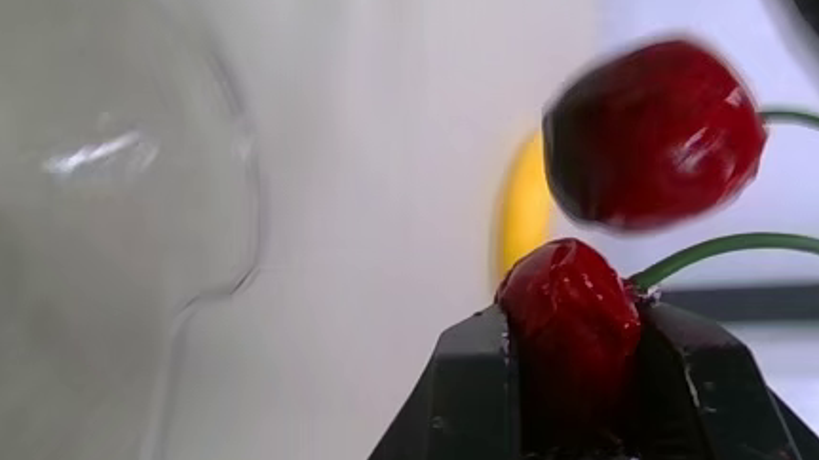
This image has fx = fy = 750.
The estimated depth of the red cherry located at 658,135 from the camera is 95 mm.
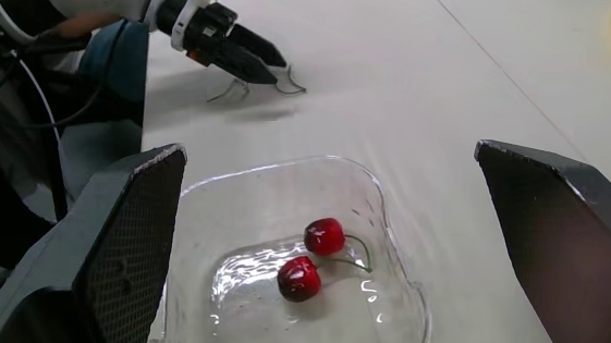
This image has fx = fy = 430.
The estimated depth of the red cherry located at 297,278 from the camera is 293 mm.
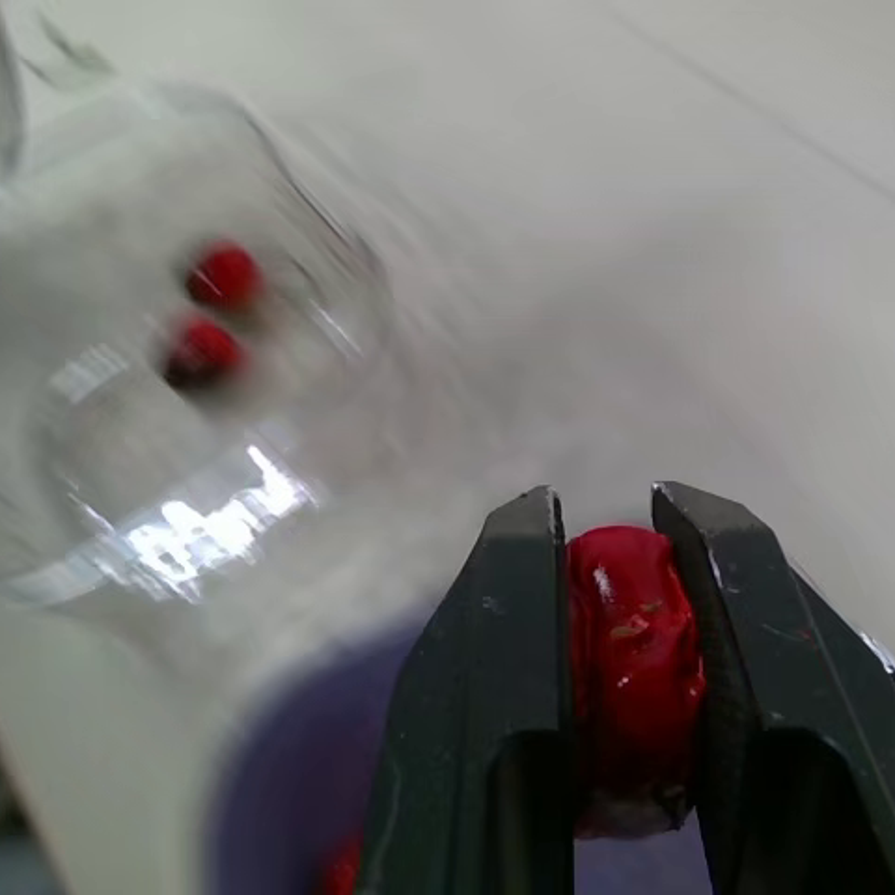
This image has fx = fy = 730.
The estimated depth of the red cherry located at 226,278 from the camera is 289 mm.
